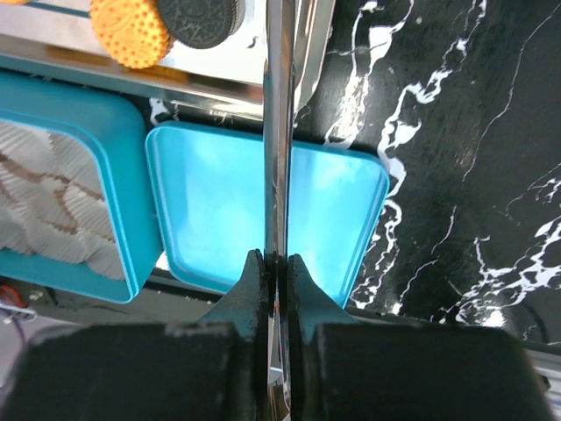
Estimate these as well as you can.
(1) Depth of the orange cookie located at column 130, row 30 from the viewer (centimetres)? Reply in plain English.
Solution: About 20.8 cm from the camera.
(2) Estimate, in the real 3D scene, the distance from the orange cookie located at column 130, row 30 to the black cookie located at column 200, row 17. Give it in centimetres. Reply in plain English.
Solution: I get 4.8 cm.
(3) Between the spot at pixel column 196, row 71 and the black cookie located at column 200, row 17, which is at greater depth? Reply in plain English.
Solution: The farther one is the spot at pixel column 196, row 71.
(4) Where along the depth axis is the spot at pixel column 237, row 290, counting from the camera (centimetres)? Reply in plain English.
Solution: It's 9.8 cm away.
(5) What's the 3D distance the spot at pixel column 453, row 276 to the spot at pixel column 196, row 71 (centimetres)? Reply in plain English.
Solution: 27.3 cm or so.
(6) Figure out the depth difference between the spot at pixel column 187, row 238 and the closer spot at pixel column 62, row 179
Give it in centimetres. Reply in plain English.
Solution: 5.9 cm.
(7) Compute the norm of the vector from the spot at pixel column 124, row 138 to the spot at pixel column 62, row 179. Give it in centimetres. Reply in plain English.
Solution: It's about 8.2 cm.
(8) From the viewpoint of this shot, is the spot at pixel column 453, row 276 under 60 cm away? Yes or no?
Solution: yes
